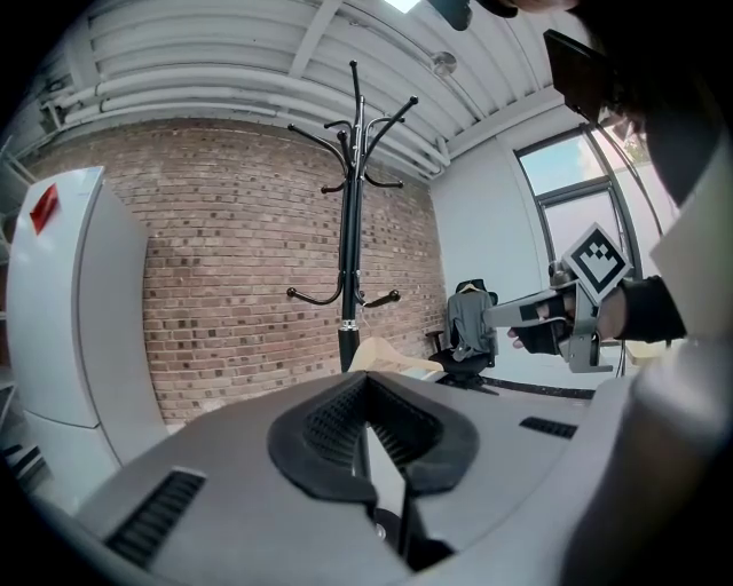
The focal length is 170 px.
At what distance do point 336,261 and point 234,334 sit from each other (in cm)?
81.1

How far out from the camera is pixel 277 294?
38.87 inches

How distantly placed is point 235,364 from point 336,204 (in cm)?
130.3

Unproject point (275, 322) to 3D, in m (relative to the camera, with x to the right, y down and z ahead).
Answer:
(-0.543, 0.190, 0.966)

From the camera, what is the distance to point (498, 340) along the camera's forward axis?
4.750 ft

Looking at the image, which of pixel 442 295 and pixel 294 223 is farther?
pixel 442 295

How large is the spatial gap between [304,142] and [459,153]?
1.781 m

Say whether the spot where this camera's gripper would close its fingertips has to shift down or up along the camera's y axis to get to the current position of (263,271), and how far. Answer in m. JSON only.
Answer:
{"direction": "up", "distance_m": 0.168}

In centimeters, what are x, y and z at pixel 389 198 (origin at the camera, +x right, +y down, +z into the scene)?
(24.8, -93.6, 161.7)

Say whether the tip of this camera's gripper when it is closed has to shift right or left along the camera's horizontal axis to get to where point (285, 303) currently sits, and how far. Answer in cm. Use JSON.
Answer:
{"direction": "left", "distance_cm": 50.1}

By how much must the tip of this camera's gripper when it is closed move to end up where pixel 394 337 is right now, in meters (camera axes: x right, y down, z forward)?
(0.249, 0.356, 1.375)

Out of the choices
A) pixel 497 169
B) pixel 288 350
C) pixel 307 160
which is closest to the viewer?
pixel 288 350

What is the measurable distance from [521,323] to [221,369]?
1236mm

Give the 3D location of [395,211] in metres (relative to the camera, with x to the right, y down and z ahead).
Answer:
(0.305, -0.806, 1.638)

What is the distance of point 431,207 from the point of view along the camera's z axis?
202.9 centimetres

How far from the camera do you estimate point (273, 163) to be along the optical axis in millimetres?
992

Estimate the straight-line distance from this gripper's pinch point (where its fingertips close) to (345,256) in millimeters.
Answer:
310

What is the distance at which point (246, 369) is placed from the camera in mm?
843

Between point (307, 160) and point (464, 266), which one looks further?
point (464, 266)

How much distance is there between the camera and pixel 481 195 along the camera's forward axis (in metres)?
1.554

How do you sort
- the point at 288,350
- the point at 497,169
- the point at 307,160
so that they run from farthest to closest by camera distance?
1. the point at 497,169
2. the point at 307,160
3. the point at 288,350

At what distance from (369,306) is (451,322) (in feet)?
5.433

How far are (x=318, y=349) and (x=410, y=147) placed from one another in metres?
2.255

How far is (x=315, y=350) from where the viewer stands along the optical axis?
3.575 feet

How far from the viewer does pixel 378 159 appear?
158.9 cm

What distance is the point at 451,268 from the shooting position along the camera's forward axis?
1.913m

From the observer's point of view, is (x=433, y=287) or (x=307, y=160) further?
(x=433, y=287)
